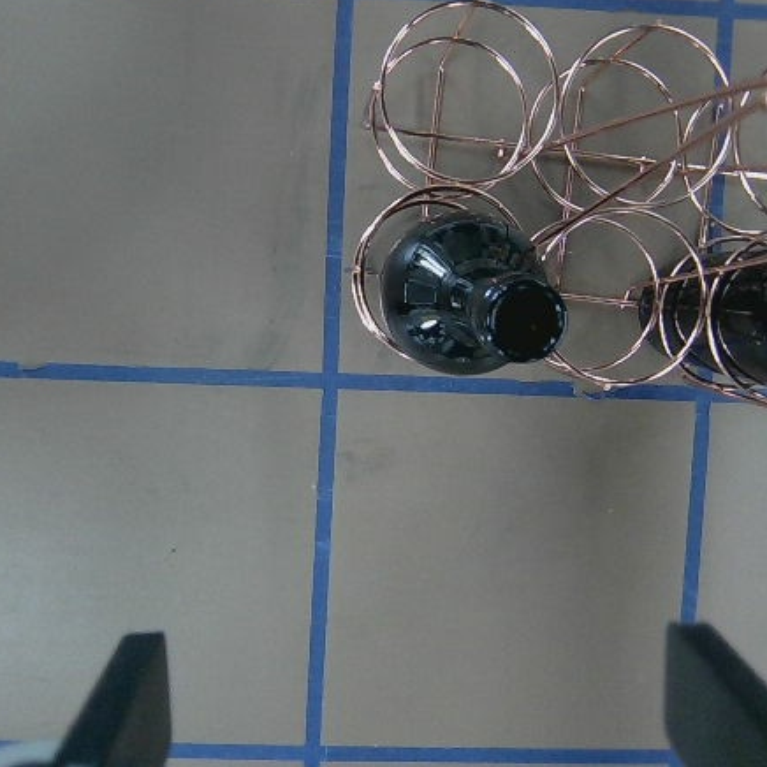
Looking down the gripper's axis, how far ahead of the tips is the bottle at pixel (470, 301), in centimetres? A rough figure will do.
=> 12cm.
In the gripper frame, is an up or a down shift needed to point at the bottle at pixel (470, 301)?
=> Up.
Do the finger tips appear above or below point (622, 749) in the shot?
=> Above.
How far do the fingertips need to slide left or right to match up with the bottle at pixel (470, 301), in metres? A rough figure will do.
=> 0.03m right.
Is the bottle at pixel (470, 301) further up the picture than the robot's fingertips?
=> Yes.
